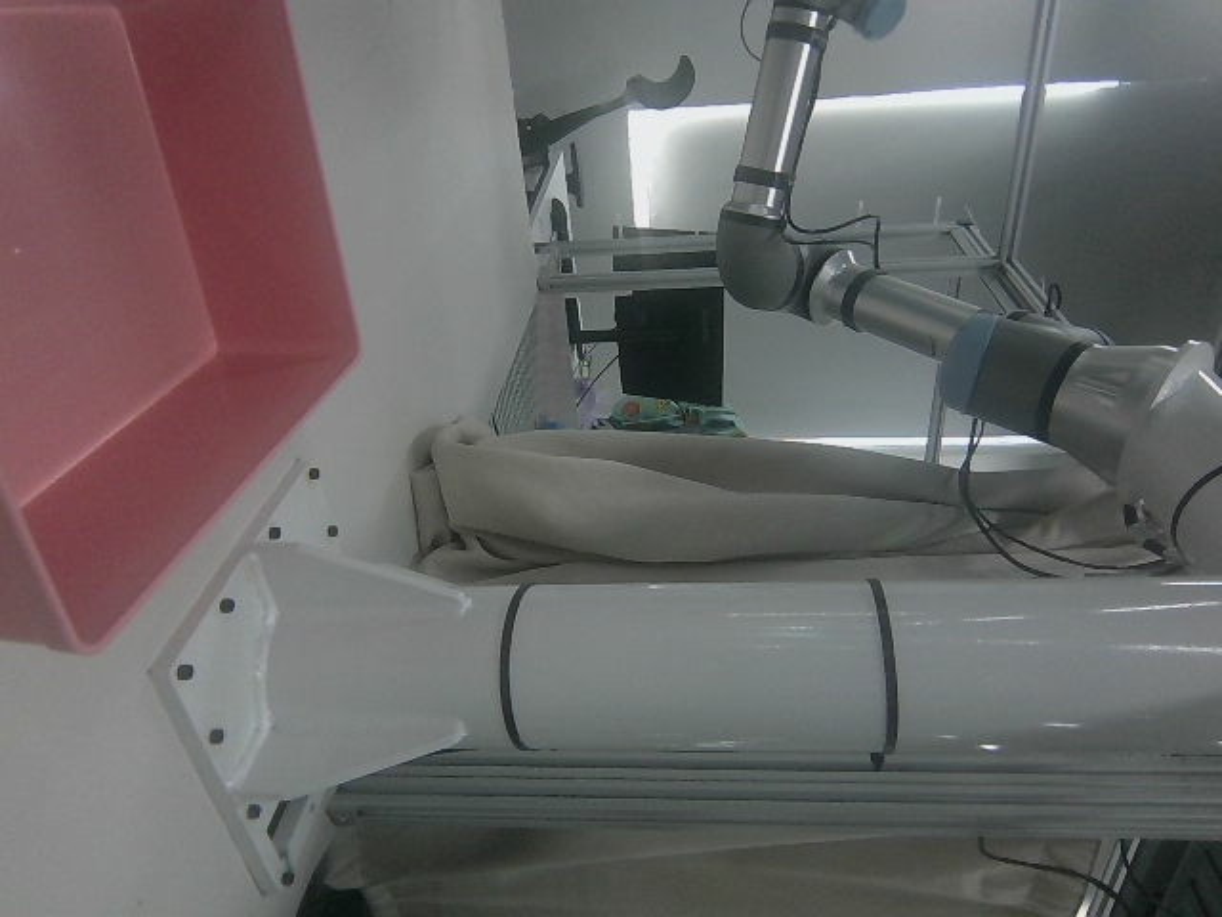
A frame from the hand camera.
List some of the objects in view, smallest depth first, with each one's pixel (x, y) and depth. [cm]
pink plastic bin: [174, 302], 56.3 cm
beige cloth: [550, 507], 97.9 cm

